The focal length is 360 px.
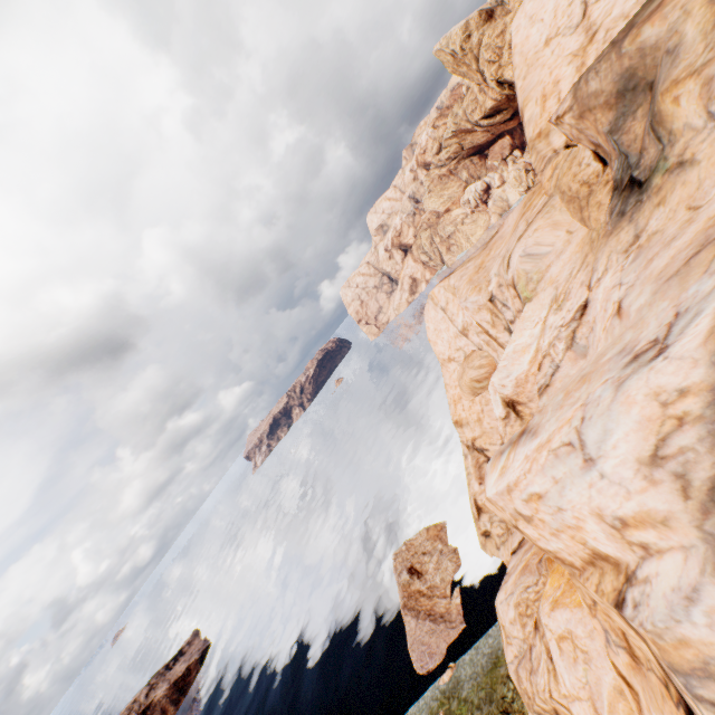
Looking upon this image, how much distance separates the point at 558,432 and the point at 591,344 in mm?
5845

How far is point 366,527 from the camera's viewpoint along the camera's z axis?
56781 mm

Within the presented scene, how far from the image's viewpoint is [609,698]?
13094 mm

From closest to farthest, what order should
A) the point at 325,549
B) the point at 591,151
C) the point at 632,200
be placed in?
the point at 632,200 < the point at 591,151 < the point at 325,549

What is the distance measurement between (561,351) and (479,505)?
84.5ft

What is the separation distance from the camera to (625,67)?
1156 centimetres

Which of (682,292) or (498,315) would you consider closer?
(682,292)

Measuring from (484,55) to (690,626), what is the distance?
342 ft

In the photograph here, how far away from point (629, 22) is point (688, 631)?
17.5 metres

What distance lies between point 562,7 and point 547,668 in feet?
110

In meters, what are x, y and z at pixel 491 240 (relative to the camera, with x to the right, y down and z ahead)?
(10.32, -9.03, 27.64)

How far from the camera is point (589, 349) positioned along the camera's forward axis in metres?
12.2

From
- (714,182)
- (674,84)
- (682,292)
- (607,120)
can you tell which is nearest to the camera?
(682,292)

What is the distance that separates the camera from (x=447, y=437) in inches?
2144

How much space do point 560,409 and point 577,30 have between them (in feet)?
72.8

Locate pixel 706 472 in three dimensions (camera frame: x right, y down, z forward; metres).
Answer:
(4.73, 1.55, 4.84)

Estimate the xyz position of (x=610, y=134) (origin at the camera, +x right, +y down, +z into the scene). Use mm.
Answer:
(8754, -7710, 12367)

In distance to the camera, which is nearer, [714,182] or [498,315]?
[714,182]

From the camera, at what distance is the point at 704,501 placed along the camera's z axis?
15.7 ft

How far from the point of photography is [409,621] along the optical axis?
3428cm

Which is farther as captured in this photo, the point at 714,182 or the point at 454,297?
the point at 454,297

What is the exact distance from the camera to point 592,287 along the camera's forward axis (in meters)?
12.5

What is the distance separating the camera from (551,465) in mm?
7512
